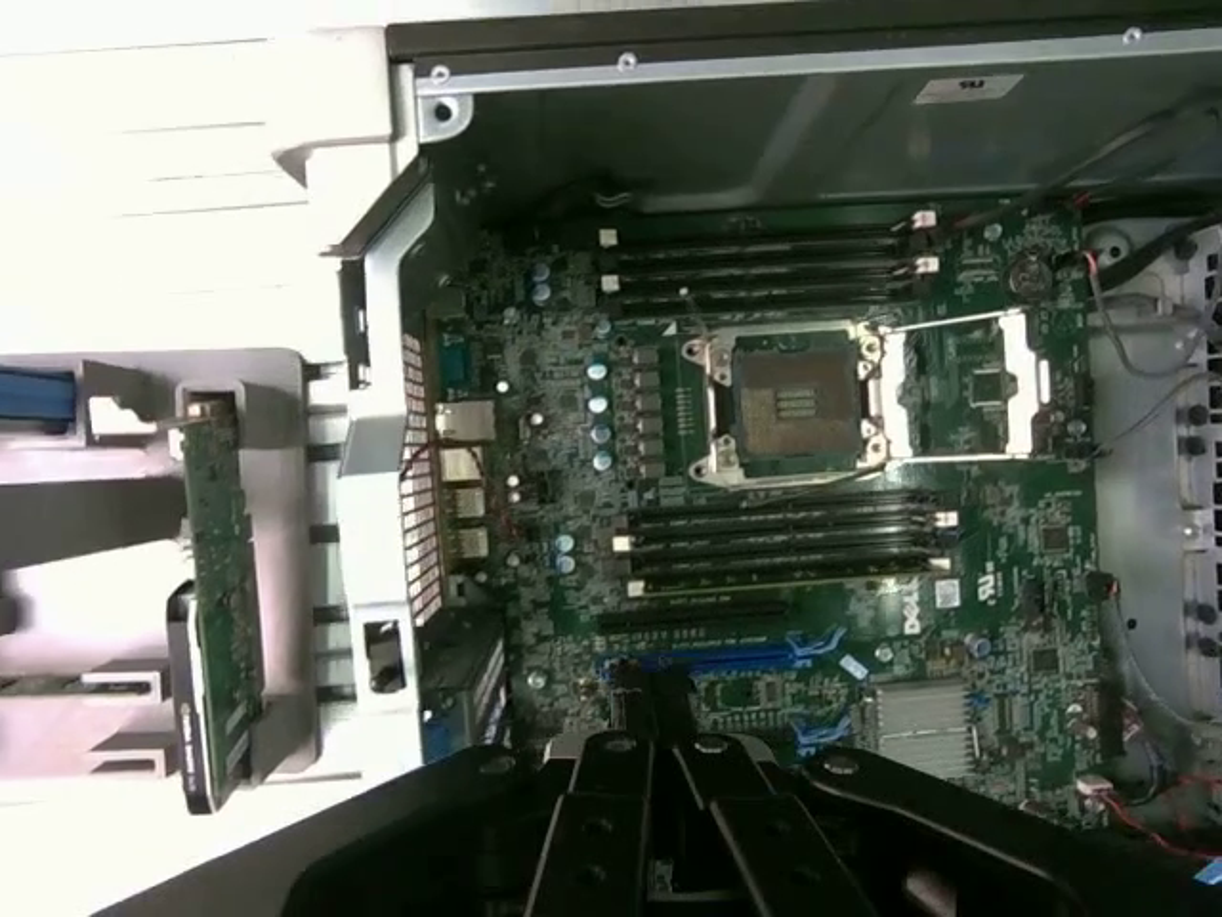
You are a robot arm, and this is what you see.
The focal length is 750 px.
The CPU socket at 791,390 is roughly 8.0 centimeters across.
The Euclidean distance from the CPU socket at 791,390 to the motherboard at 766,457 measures 3.3 centimeters.
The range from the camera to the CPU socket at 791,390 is 34.9 centimeters.
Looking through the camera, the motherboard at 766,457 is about 35.1 centimeters away.
